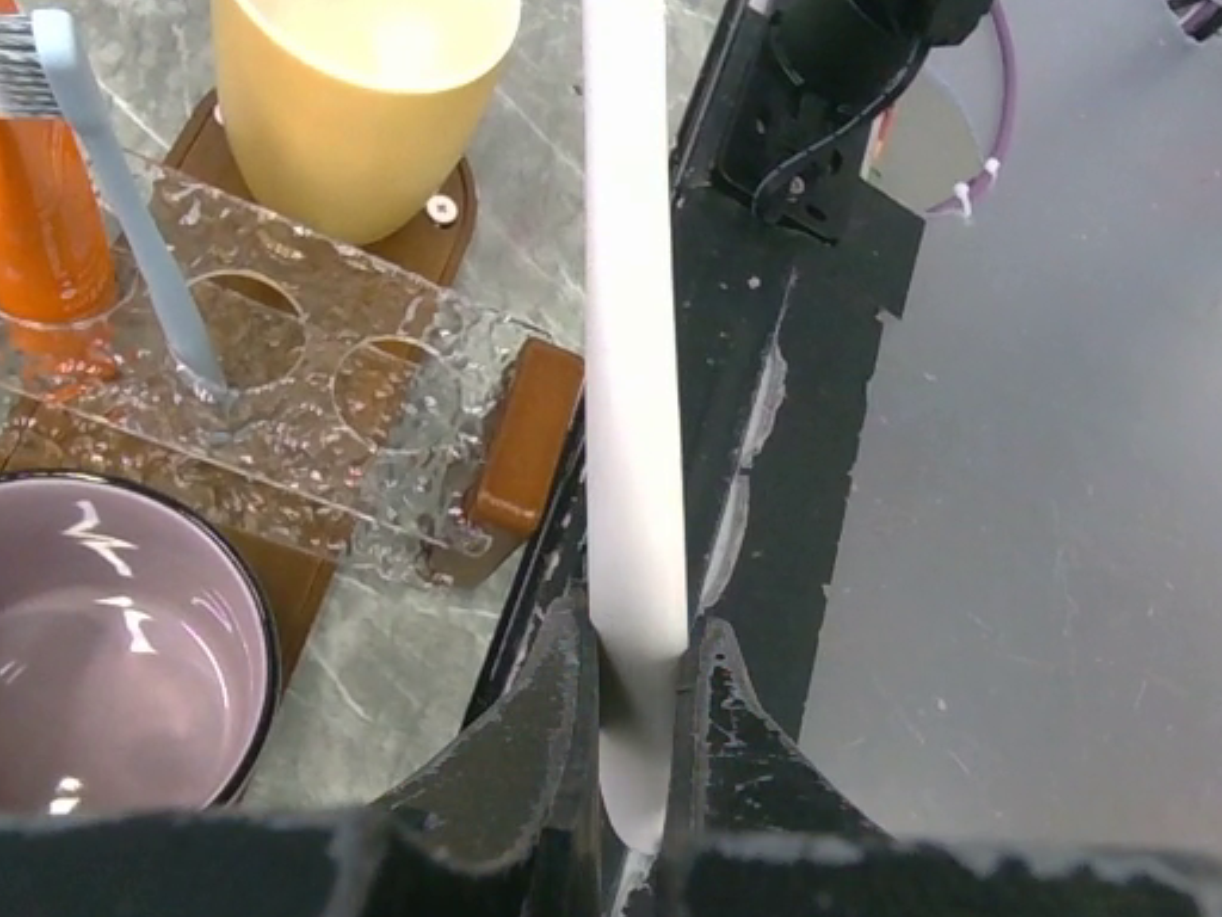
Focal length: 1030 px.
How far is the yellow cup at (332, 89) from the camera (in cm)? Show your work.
Real size ≈ 7.8 cm
Endpoints: (220, 89), (492, 89)
Size in the image = 492 − 220 = 272 px
Depth = focal length × real size ÷ size in the image = 1030 × 7.8 ÷ 272 = 29.5 cm
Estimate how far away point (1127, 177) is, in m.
0.620
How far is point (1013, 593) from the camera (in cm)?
47.9
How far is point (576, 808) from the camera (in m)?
0.081
